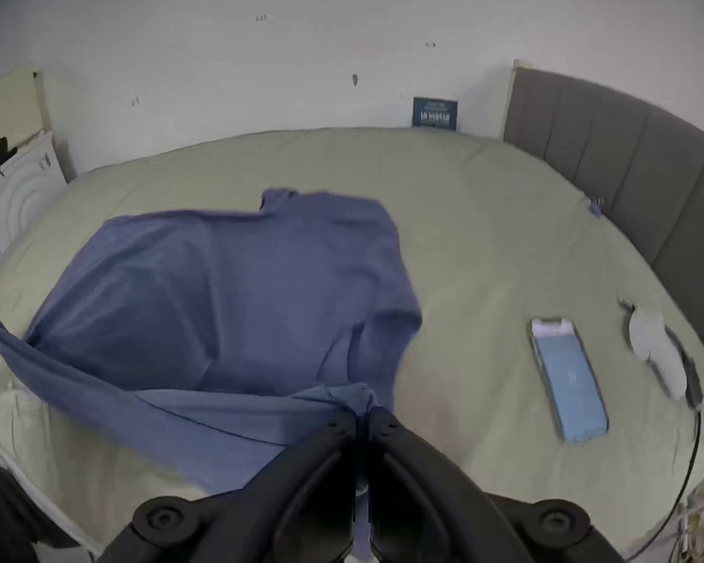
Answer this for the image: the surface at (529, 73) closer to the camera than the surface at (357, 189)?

no

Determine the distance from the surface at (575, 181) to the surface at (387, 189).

approximately 47.4 cm

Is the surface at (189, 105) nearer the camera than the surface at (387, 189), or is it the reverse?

the surface at (387, 189)

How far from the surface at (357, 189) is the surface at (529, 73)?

approximately 78.7 cm

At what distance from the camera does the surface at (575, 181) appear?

approximately 48.7 cm

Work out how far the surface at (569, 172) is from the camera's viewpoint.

approximately 50.7 cm

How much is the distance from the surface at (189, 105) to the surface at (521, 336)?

approximately 130.7 cm

